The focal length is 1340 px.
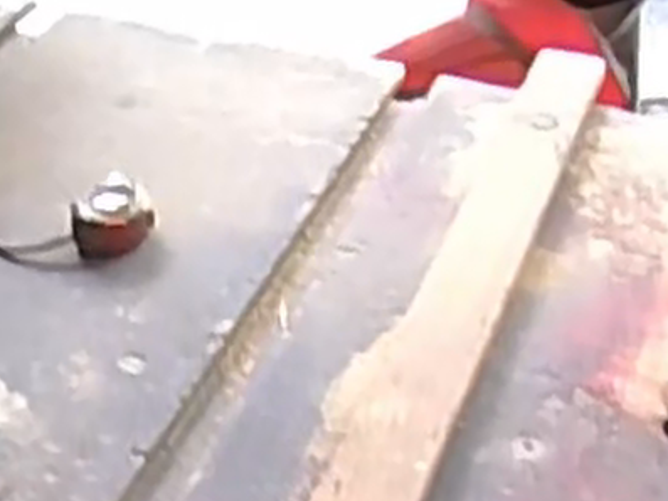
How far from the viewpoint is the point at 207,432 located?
1060 mm

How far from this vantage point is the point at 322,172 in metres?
1.37

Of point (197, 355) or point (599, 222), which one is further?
point (599, 222)

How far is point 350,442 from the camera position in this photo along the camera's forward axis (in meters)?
1.02

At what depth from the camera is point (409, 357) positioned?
1.11 metres

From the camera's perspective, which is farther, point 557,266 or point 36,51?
point 36,51

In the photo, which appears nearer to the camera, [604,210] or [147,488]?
[147,488]

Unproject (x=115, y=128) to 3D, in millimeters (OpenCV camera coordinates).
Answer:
(-237, -132, 1462)

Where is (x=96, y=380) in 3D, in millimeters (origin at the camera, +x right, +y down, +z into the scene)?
(-195, 107, 1091)

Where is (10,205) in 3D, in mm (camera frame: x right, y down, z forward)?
(-315, -43, 1305)

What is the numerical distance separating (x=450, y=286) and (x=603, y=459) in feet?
0.77

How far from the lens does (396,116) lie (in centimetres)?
150.2

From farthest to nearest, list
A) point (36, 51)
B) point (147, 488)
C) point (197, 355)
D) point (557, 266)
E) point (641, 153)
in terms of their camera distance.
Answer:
point (36, 51) → point (641, 153) → point (557, 266) → point (197, 355) → point (147, 488)

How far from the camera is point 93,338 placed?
1140 mm

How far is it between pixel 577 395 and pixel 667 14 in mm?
1724

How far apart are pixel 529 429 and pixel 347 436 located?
150 mm

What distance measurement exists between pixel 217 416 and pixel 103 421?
0.09 metres

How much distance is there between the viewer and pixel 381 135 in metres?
1.47

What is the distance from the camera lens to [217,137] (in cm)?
144.3

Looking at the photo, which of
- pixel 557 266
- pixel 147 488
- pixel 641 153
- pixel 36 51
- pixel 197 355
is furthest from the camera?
pixel 36 51

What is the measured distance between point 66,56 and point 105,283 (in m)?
0.47

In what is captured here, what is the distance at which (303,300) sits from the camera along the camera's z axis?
1208 millimetres

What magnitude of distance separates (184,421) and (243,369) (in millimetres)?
84
